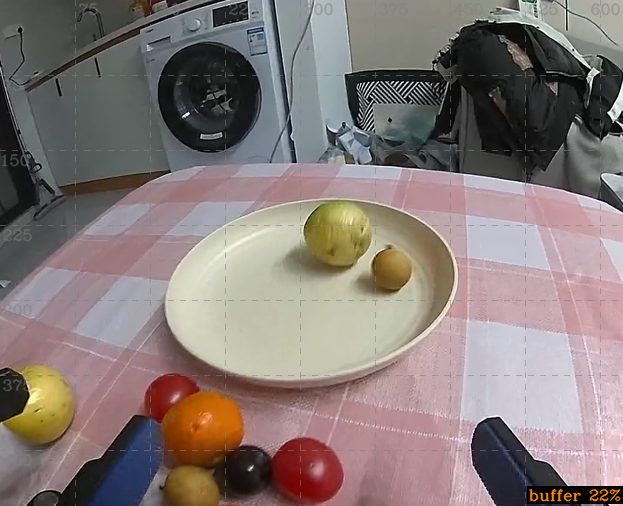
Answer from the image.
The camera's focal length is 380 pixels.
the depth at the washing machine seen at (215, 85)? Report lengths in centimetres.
135 cm

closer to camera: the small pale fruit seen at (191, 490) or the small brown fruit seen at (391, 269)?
the small pale fruit

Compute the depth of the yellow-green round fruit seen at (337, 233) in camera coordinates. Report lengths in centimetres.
23 cm

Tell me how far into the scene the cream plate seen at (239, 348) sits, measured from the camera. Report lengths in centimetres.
19 cm

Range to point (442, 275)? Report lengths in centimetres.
21 cm

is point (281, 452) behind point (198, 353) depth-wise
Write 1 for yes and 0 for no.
0

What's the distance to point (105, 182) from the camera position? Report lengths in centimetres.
171 cm

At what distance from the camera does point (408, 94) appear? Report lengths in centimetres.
143 cm

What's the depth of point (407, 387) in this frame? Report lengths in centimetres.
16 cm

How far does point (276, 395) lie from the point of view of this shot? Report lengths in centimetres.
17 cm

